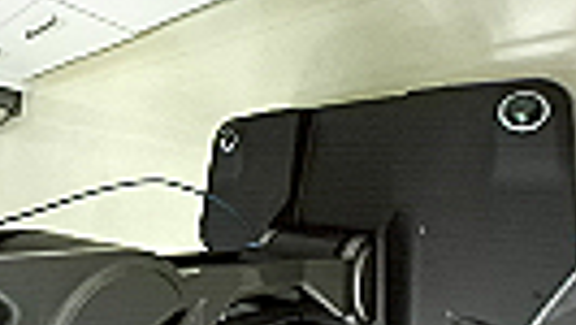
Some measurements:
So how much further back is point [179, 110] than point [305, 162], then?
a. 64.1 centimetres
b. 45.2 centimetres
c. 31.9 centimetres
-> a.
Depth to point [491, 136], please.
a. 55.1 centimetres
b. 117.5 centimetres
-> a.
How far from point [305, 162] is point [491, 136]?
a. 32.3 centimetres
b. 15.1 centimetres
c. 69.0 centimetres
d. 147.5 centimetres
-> a.
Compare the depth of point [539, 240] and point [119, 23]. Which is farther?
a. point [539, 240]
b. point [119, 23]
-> b.
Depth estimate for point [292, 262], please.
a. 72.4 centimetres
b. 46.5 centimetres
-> b.
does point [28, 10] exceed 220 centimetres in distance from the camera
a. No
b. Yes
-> a.
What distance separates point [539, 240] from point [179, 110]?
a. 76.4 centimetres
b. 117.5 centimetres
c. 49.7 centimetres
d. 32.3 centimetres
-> b.
